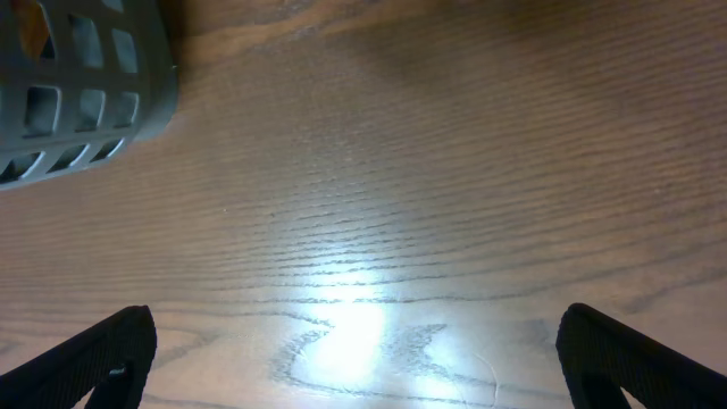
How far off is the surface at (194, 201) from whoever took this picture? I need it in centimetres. roughly 25 centimetres
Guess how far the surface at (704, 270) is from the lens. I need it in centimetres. roughly 19 centimetres
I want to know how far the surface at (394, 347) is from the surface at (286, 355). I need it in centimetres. roughly 8 centimetres
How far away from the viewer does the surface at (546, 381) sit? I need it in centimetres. roughly 22 centimetres
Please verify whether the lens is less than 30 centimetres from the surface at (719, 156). yes
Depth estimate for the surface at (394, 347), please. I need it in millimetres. roughly 240 millimetres
